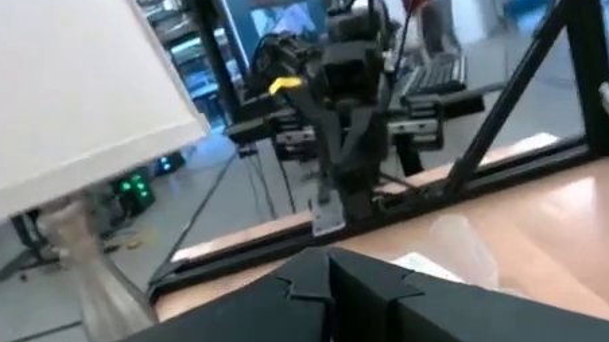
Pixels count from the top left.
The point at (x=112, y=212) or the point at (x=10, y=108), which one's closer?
the point at (x=10, y=108)

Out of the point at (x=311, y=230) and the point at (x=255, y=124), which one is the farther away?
the point at (x=255, y=124)

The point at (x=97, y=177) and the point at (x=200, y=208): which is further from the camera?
the point at (x=200, y=208)

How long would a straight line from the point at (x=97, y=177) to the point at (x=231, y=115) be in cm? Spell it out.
one hundred fifteen centimetres

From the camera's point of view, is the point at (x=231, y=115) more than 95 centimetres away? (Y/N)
Y

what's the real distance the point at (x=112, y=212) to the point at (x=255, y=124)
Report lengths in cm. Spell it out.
four hundred twenty-one centimetres

